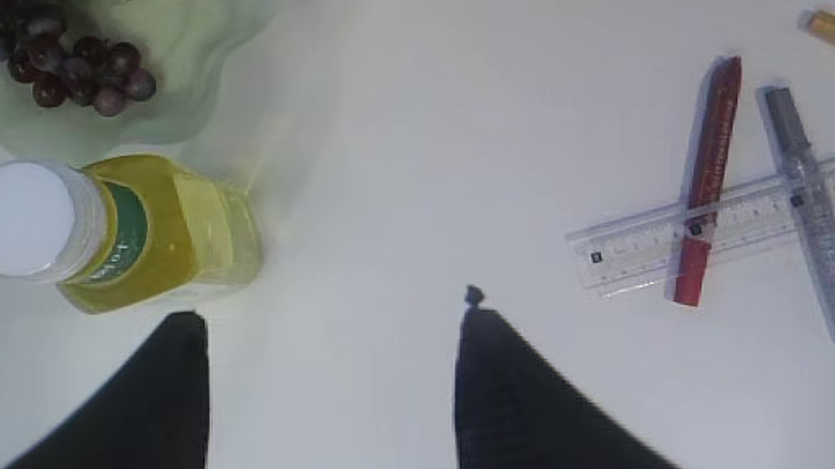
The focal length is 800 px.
If the photo were mistakenly rotated 180 degrees and then flipped top-to-bottom, which side of centre would the white cap near column 34, row 213 be on, left or right?
Answer:
Right.
To push the white cap near column 34, row 213 off the farther of the photo's left and right edges, which side of it do I poke, right or left?
Answer:
Left.
